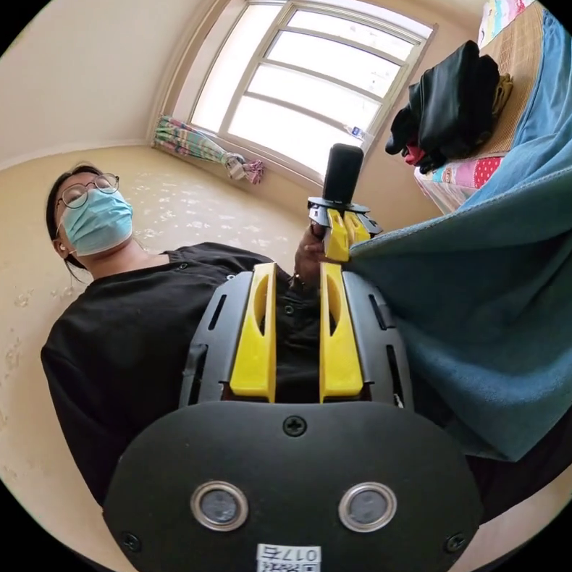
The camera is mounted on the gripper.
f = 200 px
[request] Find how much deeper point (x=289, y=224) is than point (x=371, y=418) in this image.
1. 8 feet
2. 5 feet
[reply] 2. 5 feet
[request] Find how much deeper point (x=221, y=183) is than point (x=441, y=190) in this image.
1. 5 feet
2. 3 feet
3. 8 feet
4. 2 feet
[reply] 2. 3 feet
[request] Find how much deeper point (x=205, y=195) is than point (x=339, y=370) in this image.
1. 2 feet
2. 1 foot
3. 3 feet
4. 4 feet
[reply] 4. 4 feet
